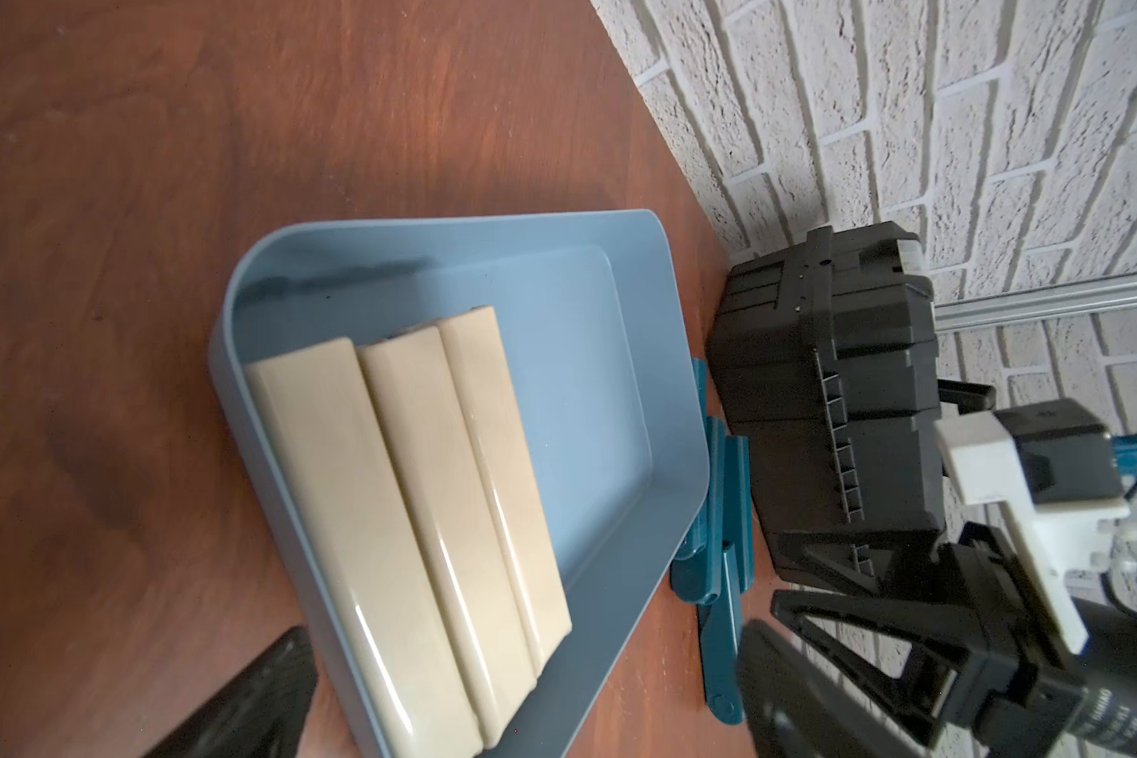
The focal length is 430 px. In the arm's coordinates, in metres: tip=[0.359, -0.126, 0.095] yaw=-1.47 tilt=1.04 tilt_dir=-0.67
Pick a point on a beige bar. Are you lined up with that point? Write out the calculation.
Beige bar: at (405, 364)
Spot straight below the gripper: (419, 597)
Gap right in the image ≈ -0.011 m
Gap up in the image ≈ 0.060 m
Image right, in the arm's axes = (cos(yaw), sin(yaw)) = (cos(-1.47), sin(-1.47)) = (0.101, -0.995)
Image up, in the arm's axes = (-sin(yaw), cos(yaw)) = (0.995, 0.101)
Move = gap right × image right + gap up × image up = -0.011 × (0.101, -0.995) + 0.060 × (0.995, 0.101) = (0.059, 0.017) m
Target = tip + move = (0.359, -0.126) + (0.059, 0.017) = (0.418, -0.109) m
Distance to move = √(0.059² + 0.017²) = 0.061 m
Lined up (within 0.02 m)? 0.061 ≥ 0.02, so no
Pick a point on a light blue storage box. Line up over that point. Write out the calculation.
Light blue storage box: at (572, 277)
Spot straight below the gripper: (419, 597)
Gap right in the image ≈ 0.129 m
Gap up in the image ≈ 0.144 m
Image right, in the arm's axes = (cos(yaw), sin(yaw)) = (cos(-1.47), sin(-1.47)) = (0.101, -0.995)
Image up, in the arm's axes = (-sin(yaw), cos(yaw)) = (0.995, 0.101)
Move = gap right × image right + gap up × image up = 0.129 × (0.101, -0.995) + 0.144 × (0.995, 0.101) = (0.156, -0.114) m
Target = tip + move = (0.359, -0.126) + (0.156, -0.114) = (0.515, -0.240) m
Distance to move = √(0.156² + (-0.114)²) = 0.193 m
Lined up to begin with (within 0.02 m)? 0.193 ≥ 0.02, so no
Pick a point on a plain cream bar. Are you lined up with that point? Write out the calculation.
Plain cream bar: at (310, 393)
Spot straight below the gripper: (419, 597)
Gap right in the image ≈ -0.036 m
Gap up in the image ≈ 0.050 m
Image right, in the arm's axes = (cos(yaw), sin(yaw)) = (cos(-1.47), sin(-1.47)) = (0.101, -0.995)
Image up, in the arm's axes = (-sin(yaw), cos(yaw)) = (0.995, 0.101)
Move = gap right × image right + gap up × image up = -0.036 × (0.101, -0.995) + 0.050 × (0.995, 0.101) = (0.046, 0.041) m
Target = tip + move = (0.359, -0.126) + (0.046, 0.041) = (0.405, -0.085) m
Distance to move = √(0.046² + 0.041²) = 0.062 m
Lined up (within 0.02 m)? 0.062 ≥ 0.02, so no
